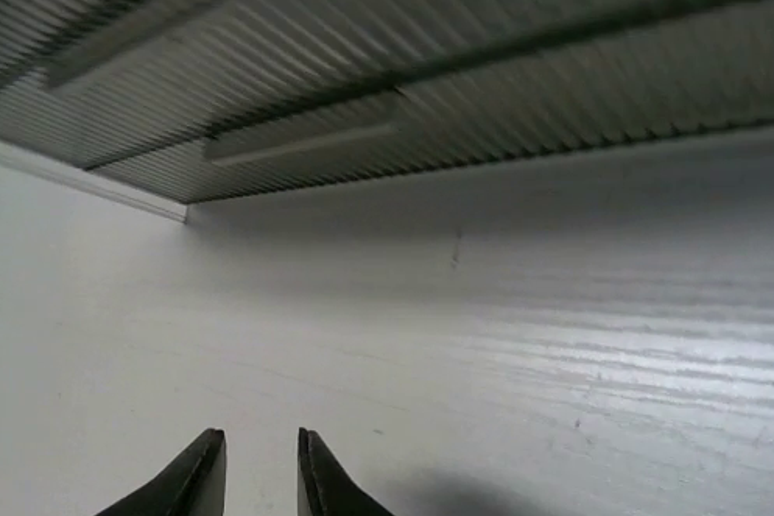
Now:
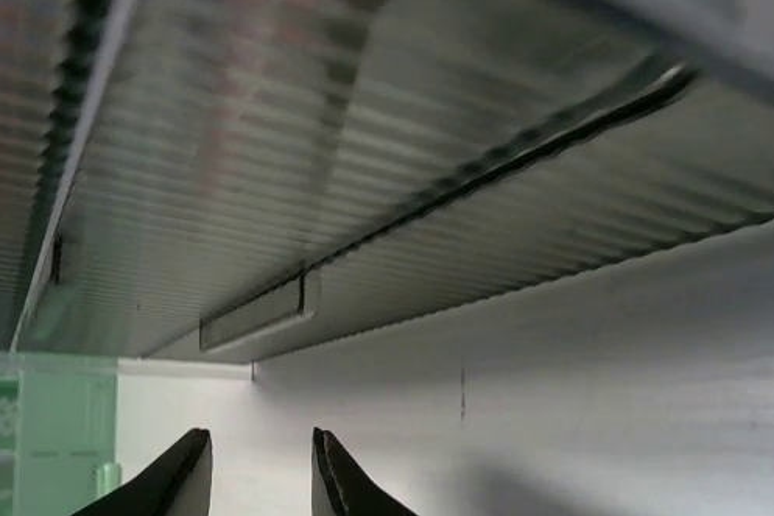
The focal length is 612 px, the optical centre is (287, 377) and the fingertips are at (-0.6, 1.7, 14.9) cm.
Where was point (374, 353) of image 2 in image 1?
[353, 207]
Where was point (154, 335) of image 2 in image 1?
[129, 140]
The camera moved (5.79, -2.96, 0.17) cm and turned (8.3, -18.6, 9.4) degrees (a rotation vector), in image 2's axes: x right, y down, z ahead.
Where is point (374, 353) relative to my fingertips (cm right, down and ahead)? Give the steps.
Same point in image 1: (353, 207)
Lens distortion: small
Without the rotation = (353, 207) rotated by (-8.3, 18.6, -9.4) degrees = (539, 264)
Disparity in x = 539 - 374 = 165 px
Pixels from centre = 539 - 287 = 252 px
Depth = (focal length · move right - pixels from centre · move ahead) / disparity = (612 · 5.79 - 252 · 0.17) / 165 = (3543.48 - 42.84) / 165 = 3500.64 / 165 = 21.2 cm
Right of the camera = (x - centre x) · depth / focal length = (374 - 287) · 21.2 / 612 = 3.0 cm
Down from the camera = (y - centre y) · depth / focal length = (353 - 377) · 21.2 / 612 = -0.8 cm
Offset = (right, down, depth) - fingertips = (3.0, -0.8, 21.2) - (-0.6, 1.7, 14.9) = (3.6, -2.5, 6.3) cm
Between the fingers? no
